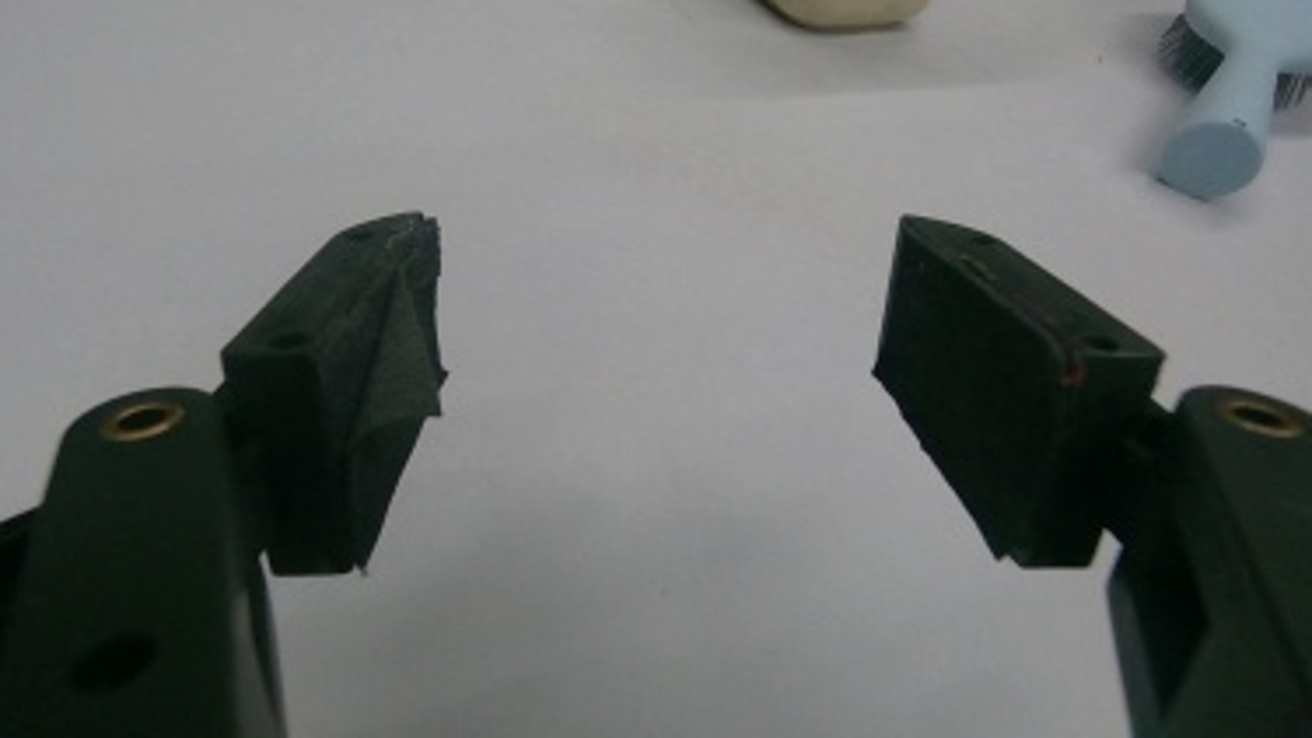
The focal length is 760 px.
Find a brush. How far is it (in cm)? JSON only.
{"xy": [1268, 29], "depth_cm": 33.1}
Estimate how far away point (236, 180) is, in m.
0.210
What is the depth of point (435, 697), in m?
0.126
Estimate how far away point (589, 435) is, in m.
0.168
